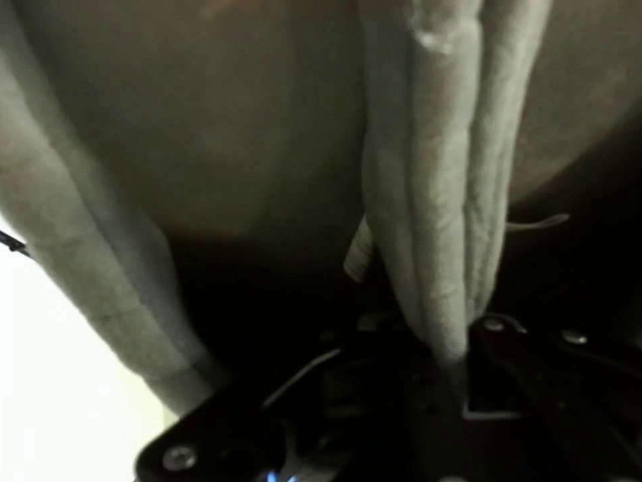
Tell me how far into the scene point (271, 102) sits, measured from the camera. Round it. I'd estimate 11 cm.
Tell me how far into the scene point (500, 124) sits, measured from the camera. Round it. I'd estimate 10 cm.
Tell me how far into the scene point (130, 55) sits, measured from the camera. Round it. I'd estimate 10 cm.
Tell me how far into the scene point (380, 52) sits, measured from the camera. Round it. I'd estimate 9 cm.
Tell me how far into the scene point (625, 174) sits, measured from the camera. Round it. I'd estimate 13 cm.
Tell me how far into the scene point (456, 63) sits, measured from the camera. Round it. I'd estimate 9 cm.
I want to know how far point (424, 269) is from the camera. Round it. Point (424, 269) sits about 11 cm away.
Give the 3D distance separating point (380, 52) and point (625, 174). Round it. I'd say 8 cm.
